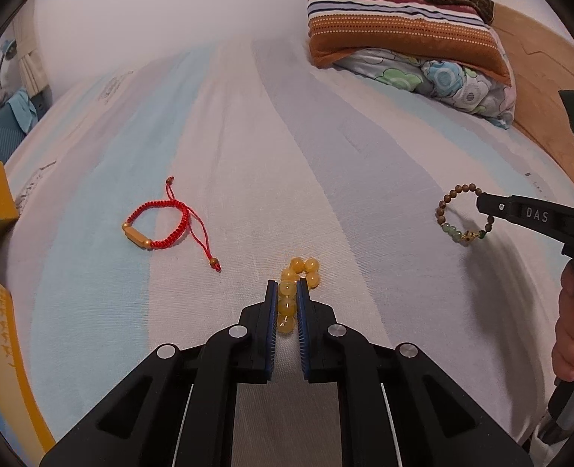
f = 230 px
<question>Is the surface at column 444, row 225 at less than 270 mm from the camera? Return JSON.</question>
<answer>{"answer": true}</answer>
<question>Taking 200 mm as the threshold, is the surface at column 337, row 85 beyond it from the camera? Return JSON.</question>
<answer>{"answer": true}</answer>
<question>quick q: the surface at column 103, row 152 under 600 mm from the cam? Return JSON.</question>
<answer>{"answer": true}</answer>
